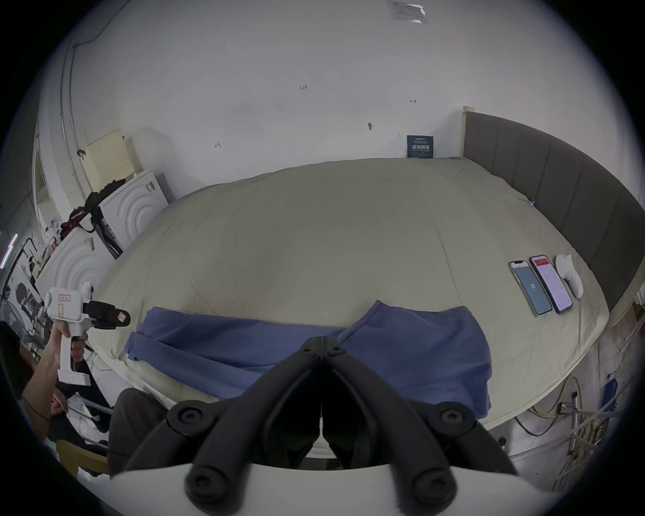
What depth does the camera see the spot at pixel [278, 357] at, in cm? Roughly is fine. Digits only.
24

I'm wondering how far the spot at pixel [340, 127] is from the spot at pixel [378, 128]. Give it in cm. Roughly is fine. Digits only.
22

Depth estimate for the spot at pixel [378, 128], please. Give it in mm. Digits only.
905

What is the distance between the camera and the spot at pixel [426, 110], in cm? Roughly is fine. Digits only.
77

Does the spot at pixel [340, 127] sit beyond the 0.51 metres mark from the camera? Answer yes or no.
Yes

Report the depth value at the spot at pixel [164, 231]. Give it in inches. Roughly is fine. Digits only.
28

